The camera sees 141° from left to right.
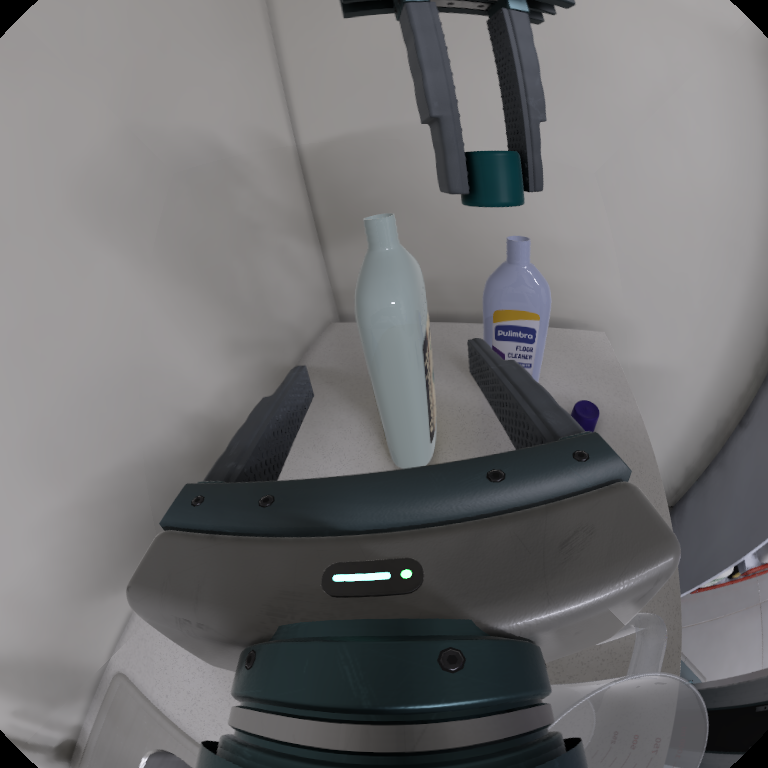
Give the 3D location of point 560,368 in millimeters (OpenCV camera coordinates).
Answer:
(298, -26, 468)

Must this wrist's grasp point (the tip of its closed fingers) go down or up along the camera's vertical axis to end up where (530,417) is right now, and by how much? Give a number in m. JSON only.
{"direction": "down", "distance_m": 0.023}

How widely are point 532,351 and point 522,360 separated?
1.9 cm

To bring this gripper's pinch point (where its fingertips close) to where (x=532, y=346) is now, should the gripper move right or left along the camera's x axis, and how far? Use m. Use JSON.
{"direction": "right", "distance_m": 0.184}

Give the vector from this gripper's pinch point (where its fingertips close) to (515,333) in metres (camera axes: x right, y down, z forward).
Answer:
(0.158, -0.051, 0.147)

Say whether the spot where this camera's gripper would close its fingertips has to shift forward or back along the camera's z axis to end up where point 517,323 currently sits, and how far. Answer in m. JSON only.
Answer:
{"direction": "forward", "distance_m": 0.138}

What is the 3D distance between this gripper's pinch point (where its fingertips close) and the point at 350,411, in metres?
0.278

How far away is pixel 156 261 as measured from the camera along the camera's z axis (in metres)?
0.291

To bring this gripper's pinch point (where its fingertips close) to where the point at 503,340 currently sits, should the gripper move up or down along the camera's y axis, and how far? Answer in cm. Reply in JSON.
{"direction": "up", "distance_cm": 4.4}

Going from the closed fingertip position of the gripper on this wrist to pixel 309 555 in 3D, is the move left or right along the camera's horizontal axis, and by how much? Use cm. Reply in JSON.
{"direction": "left", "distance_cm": 1.8}

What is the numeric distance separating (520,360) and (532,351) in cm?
2.1

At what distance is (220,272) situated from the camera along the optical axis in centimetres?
39.8

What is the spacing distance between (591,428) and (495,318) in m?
0.196

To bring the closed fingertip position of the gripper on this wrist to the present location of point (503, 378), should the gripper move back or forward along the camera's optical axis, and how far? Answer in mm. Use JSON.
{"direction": "back", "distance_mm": 69}

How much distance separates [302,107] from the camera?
440 millimetres

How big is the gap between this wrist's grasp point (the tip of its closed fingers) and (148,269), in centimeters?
32.2

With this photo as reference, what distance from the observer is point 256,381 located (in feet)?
1.645

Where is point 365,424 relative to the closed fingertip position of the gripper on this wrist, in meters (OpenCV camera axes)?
(-0.030, 0.069, 0.240)

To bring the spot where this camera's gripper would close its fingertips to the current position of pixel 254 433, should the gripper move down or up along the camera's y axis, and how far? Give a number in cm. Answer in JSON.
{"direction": "down", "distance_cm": 3.3}

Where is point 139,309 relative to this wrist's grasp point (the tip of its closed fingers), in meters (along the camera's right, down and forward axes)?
(-0.291, -0.077, 0.072)
